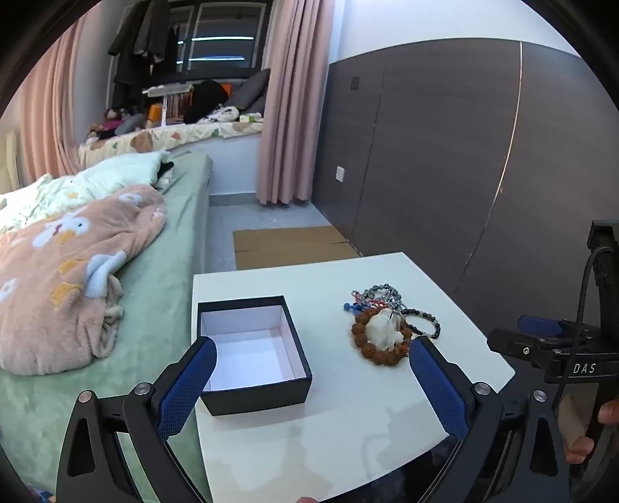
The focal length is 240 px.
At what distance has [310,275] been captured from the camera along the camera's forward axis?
420 millimetres

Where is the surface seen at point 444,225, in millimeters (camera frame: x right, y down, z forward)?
(485, -158, 764)

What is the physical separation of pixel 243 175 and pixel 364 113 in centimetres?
99.2

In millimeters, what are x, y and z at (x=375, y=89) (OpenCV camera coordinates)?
(333, -929, 944)

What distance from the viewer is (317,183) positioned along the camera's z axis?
1.76 m

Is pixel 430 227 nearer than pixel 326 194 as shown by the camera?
Yes

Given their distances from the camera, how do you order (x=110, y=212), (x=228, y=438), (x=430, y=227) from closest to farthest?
(x=228, y=438) < (x=110, y=212) < (x=430, y=227)

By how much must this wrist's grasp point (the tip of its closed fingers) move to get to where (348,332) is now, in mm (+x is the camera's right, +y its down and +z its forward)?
(52, 54, 193)

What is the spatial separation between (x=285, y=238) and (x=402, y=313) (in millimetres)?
1121

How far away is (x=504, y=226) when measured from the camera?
0.53 m

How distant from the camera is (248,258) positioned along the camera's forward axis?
1.20m

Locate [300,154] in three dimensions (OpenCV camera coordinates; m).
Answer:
(-0.083, -0.832, 1.592)

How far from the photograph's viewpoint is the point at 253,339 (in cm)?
29.0

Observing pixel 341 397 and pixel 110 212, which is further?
pixel 110 212

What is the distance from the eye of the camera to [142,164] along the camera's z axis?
65.1 cm

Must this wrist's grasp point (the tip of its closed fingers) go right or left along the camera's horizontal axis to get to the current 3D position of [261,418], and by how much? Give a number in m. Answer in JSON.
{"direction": "left", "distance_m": 0.051}

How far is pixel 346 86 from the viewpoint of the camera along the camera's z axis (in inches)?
46.15

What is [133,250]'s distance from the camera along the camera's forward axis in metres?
0.38

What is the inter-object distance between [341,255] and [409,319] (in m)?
0.98

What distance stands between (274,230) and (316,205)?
0.53 m

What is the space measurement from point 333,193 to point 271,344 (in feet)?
4.64

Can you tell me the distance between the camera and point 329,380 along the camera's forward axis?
25.8 centimetres

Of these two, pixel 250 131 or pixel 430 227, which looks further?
pixel 250 131

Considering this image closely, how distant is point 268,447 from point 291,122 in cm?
166.4

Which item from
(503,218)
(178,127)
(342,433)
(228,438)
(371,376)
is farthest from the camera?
(178,127)

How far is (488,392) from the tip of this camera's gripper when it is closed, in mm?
96

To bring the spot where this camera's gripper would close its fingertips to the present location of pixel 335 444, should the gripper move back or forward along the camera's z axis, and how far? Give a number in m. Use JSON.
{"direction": "forward", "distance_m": 0.061}
